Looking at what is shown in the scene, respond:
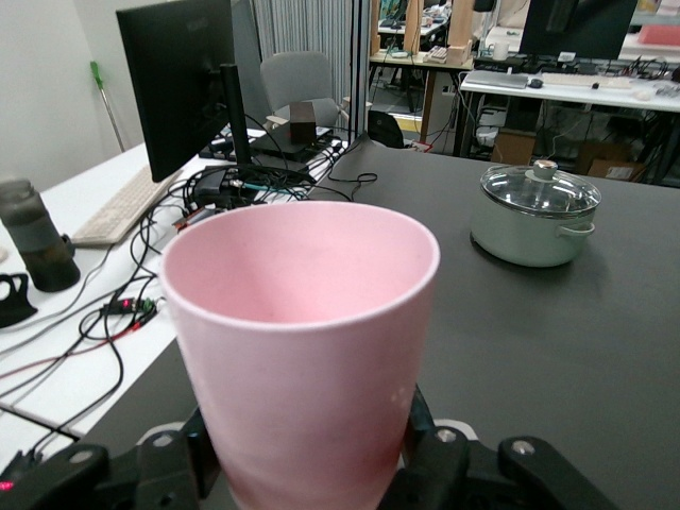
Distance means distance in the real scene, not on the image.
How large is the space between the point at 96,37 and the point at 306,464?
2.840m

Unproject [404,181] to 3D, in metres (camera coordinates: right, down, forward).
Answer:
(0.178, -0.229, 1.207)

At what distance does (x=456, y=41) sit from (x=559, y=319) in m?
2.278

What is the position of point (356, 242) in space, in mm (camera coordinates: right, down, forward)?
(4, -5, 132)

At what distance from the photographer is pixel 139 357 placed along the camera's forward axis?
67.7 centimetres

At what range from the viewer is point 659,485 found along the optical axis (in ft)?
1.689

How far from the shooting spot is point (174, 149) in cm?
90.2

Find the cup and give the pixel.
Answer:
(303,319)

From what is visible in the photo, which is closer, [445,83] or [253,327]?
[253,327]

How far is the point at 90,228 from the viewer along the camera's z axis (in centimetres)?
95.3

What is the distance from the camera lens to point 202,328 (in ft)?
0.258

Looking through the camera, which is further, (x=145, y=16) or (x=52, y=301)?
(x=52, y=301)

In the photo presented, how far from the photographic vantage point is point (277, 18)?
2308mm

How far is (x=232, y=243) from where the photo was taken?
12.4 centimetres

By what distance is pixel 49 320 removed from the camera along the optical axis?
74.2cm

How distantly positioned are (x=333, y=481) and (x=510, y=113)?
3129mm

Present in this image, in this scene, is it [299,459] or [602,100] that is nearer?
[299,459]

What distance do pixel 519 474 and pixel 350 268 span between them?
7.3cm
